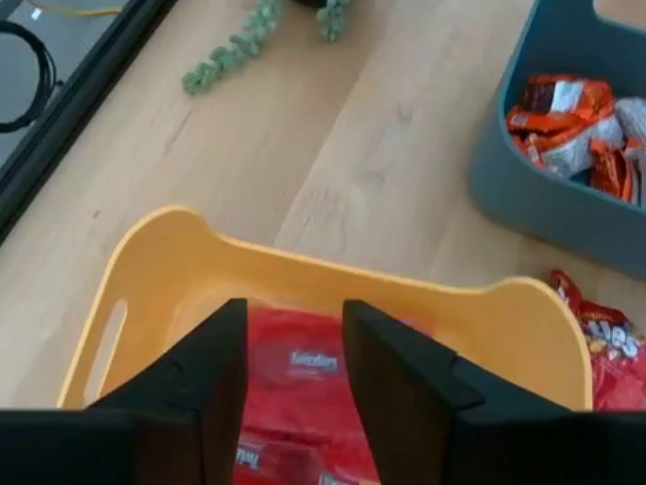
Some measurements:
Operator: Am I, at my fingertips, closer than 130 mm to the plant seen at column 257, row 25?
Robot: No
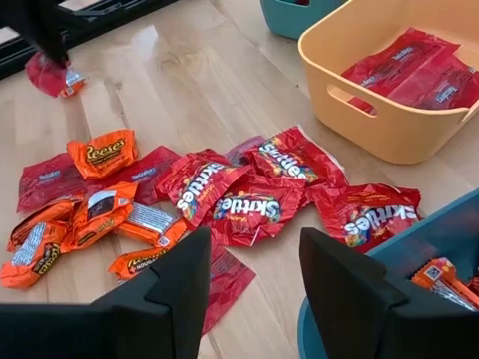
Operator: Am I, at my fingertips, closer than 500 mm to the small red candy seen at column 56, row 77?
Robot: Yes
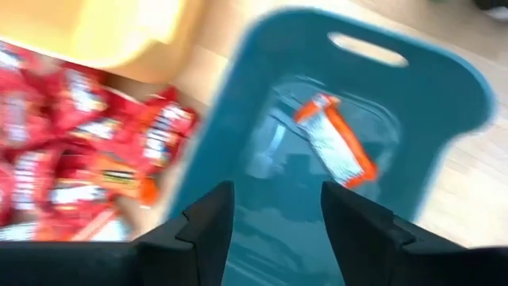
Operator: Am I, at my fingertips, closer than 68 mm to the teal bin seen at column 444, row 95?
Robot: No
